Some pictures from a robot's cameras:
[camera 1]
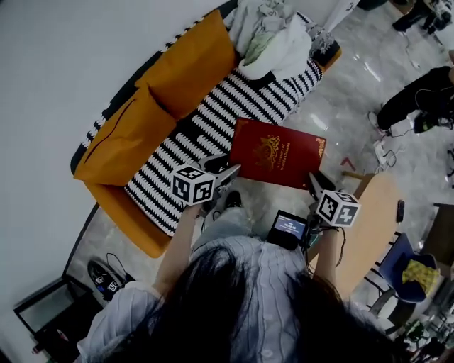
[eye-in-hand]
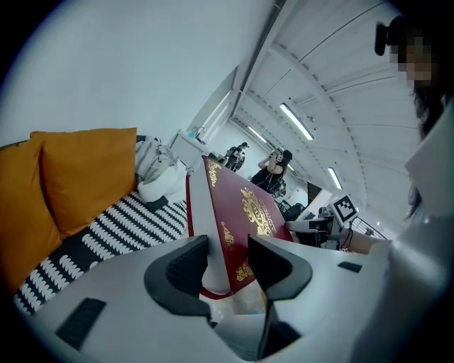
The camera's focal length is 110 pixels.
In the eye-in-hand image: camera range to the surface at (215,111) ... 2.74 m
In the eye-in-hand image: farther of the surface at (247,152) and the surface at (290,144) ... the surface at (247,152)
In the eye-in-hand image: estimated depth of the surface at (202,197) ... 0.11 m
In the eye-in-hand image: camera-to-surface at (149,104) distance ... 0.52 m
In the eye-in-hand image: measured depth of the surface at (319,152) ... 2.80 m
